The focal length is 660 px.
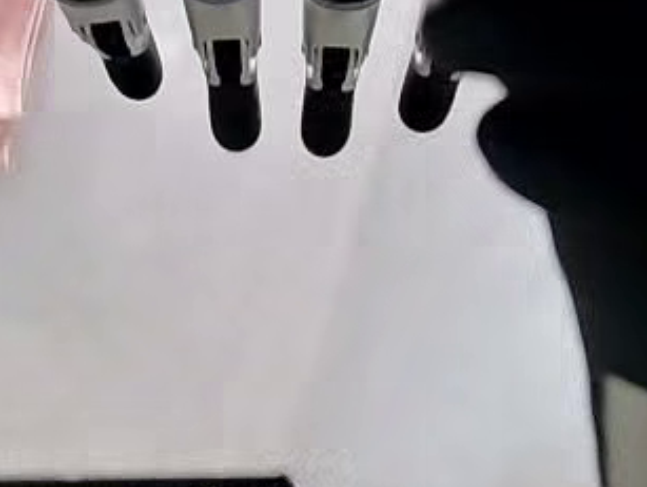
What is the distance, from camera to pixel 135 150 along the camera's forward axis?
0.980 meters

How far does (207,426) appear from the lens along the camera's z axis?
45.72 inches

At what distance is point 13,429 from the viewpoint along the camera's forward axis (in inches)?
40.29

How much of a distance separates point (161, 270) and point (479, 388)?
1.701 feet

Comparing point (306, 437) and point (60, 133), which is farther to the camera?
point (306, 437)

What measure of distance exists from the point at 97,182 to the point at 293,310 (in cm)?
40.0

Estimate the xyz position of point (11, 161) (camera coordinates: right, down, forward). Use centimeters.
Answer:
(-44.4, -11.7, 92.2)

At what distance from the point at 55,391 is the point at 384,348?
21.09 inches

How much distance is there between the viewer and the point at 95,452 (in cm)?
109.2

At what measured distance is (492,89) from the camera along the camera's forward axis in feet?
3.271

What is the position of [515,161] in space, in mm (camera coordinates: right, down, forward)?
(21, -9, 75)

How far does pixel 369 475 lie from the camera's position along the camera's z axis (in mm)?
1056

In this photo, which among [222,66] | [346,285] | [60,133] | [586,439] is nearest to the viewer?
[222,66]

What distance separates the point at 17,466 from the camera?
104.5cm

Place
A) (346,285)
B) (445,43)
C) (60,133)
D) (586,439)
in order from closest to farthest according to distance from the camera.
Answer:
(445,43) < (586,439) < (60,133) < (346,285)

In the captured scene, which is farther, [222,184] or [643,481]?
[222,184]

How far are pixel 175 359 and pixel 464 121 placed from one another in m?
0.616

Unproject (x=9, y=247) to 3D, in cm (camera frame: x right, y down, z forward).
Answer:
(-46.1, 0.6, 95.0)

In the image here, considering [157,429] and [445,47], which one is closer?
[445,47]

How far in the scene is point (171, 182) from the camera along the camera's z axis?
1.011 metres

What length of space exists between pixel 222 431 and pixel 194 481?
0.350ft

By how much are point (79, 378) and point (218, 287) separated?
0.264m

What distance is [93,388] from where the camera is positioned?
1058 mm
